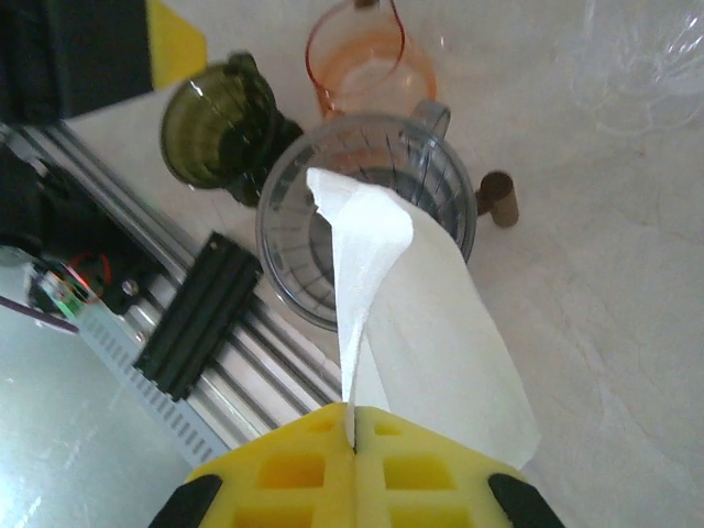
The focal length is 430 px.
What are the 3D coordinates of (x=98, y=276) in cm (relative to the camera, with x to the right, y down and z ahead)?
(-25.4, 1.1, 44.0)

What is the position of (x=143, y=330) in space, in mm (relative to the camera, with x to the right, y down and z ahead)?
(-204, 65, 433)

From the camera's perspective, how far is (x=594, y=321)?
321 mm

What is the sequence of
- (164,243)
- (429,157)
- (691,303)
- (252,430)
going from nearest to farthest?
(429,157) → (691,303) → (252,430) → (164,243)

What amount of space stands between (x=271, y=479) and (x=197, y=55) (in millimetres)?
188

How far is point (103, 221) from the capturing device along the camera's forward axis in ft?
1.460

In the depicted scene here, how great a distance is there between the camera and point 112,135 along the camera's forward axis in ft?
1.566

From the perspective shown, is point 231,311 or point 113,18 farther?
point 231,311

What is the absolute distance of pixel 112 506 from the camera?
41.7 centimetres

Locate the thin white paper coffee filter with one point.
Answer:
(424, 330)

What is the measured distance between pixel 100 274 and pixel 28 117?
1.013 ft

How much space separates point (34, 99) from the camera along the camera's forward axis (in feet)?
0.544

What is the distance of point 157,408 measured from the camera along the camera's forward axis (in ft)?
1.372

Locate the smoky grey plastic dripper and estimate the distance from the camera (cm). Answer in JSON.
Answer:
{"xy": [292, 253], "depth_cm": 22.3}

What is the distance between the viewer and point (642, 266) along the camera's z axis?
0.316 meters

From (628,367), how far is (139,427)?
432mm

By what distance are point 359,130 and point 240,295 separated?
224mm

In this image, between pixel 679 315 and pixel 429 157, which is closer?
pixel 429 157

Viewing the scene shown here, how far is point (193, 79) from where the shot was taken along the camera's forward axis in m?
0.345
